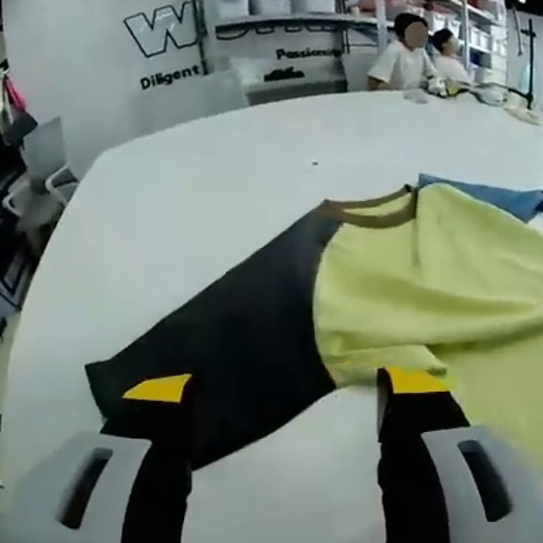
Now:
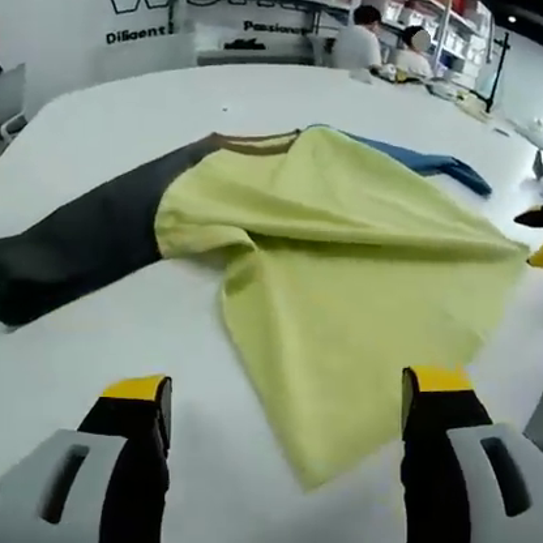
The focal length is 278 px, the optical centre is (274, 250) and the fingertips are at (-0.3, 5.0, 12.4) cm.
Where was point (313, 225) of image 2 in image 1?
[483, 322]
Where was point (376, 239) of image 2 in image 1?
[536, 321]
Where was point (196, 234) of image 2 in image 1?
[375, 360]
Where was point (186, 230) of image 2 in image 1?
[363, 356]
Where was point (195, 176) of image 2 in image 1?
[335, 269]
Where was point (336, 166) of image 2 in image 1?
[461, 230]
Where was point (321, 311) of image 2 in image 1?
[498, 410]
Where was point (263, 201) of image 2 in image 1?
[418, 296]
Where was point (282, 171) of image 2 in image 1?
[421, 252]
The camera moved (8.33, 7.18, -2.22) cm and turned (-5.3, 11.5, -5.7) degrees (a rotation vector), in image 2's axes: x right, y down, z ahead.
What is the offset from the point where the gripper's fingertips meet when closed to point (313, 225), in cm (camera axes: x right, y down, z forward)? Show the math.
Same point in image 1: (483, 322)
Lens distortion: too large to triangulate
Depth: about 21.9 cm
Right of the camera = (x - centre x) * depth / focal length = (313 - 274) * 21.9 / 278 = 3.1 cm
Down from the camera = (y - centre y) * depth / focal length = (225 - 250) * 21.9 / 278 = -2.0 cm
Offset = (right, down, depth) - fingertips = (3.1, -2.0, 21.9) - (-0.3, 5.0, 12.4) = (3.4, -7.0, 9.5) cm
Between the fingers? no
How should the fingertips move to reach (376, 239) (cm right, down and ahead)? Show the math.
Same point in image 1: (536, 321)
Lens distortion: too large to triangulate
Depth: about 21.3 cm
Right of the camera: about 8.2 cm
Down from the camera: about -0.9 cm
Offset = (right, down, depth) - fingertips = (8.2, -0.9, 21.3) - (-0.3, 5.0, 12.4) = (8.5, -5.9, 8.9) cm
Between the fingers? no
